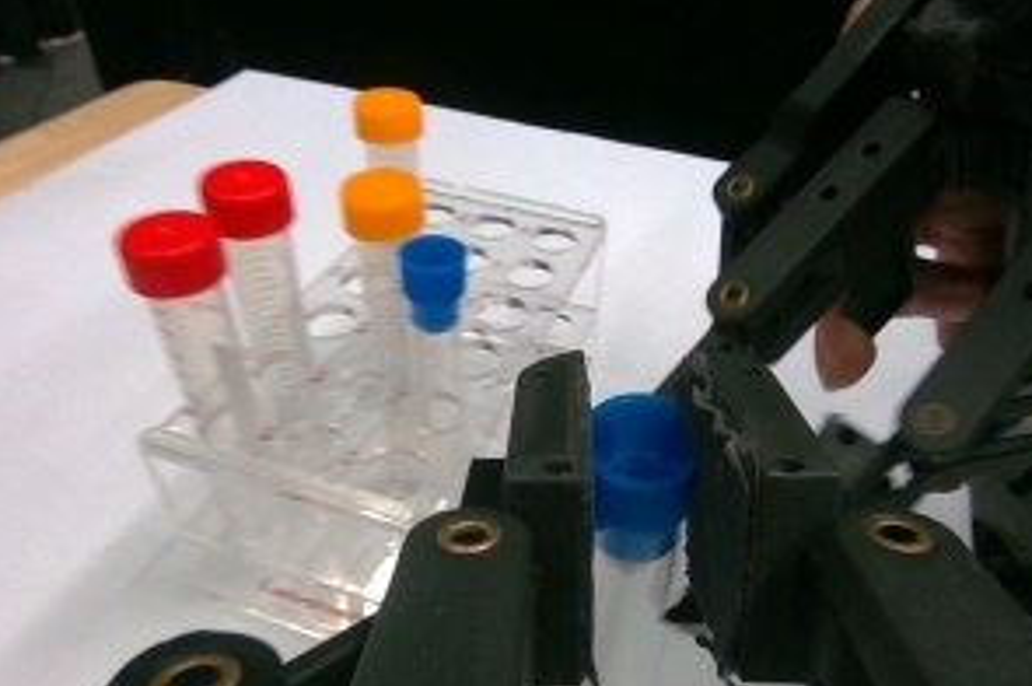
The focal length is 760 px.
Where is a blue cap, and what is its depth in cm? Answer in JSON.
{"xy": [432, 271], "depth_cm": 17.5}
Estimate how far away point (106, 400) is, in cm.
30.2
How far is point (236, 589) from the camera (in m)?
0.241
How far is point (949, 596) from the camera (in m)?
0.061
